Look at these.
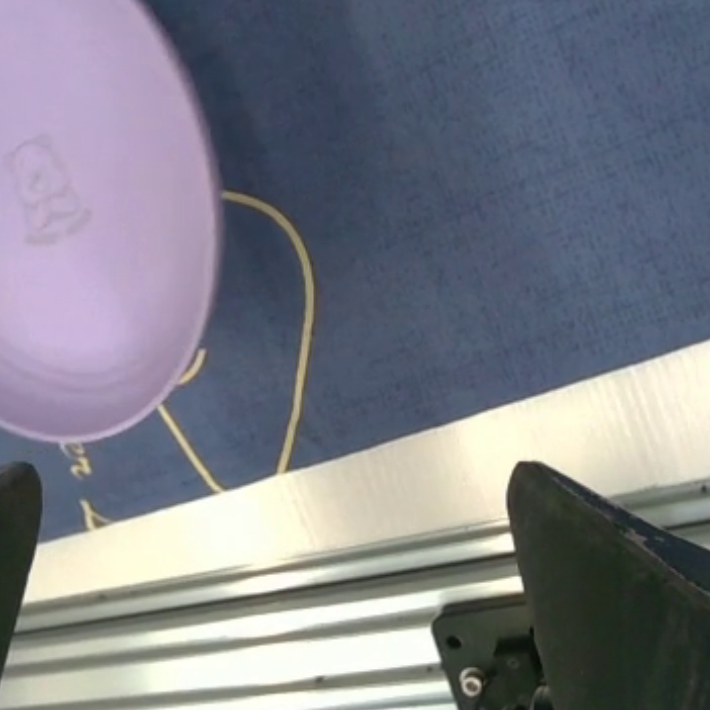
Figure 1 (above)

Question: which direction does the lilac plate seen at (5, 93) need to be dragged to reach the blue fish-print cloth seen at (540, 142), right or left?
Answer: Right.

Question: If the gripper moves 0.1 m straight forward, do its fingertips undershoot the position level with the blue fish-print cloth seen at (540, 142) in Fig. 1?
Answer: Yes.

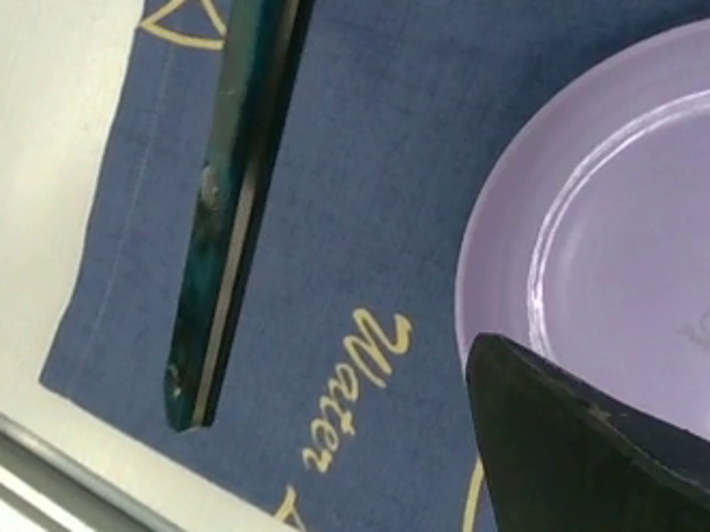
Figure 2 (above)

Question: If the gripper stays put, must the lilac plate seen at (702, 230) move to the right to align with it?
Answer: No.

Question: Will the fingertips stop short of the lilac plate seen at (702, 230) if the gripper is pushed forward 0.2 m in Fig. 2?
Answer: No.

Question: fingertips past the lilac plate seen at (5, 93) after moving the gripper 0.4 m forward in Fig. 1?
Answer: Yes.

